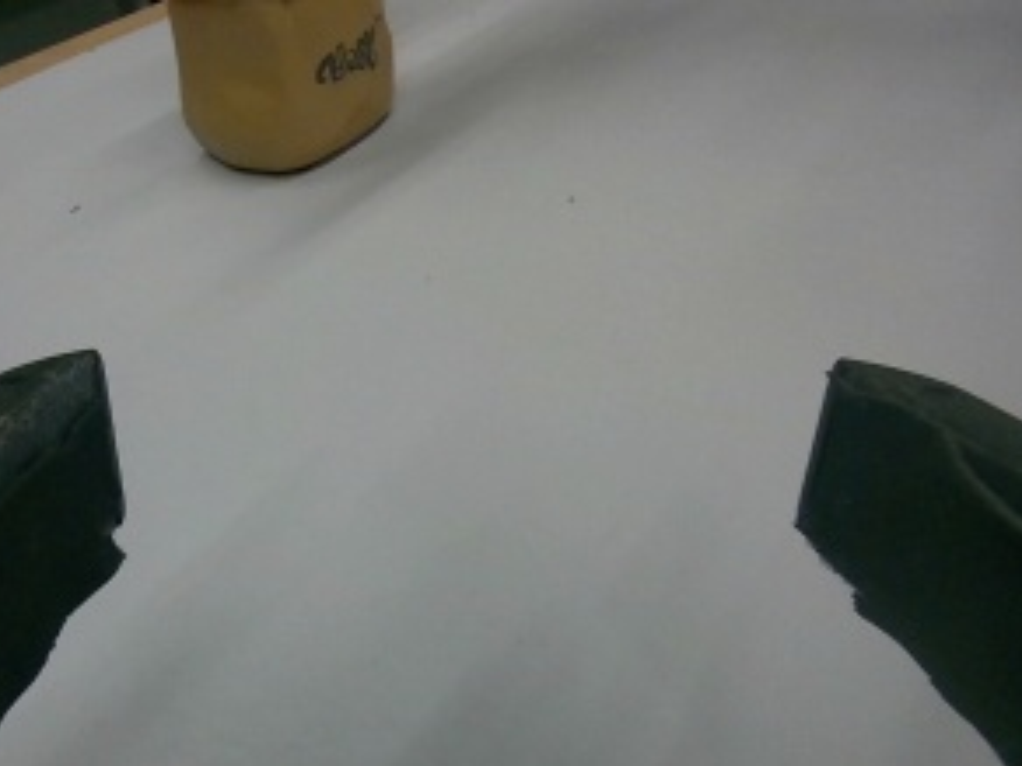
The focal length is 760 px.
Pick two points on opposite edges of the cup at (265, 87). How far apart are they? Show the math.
Physical size ≈ 8.0 cm
Endpoints: (180, 87), (393, 87)
Size in pixels = 393 - 180 = 213 px
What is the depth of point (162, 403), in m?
0.203
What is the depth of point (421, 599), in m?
0.153
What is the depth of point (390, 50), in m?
0.292
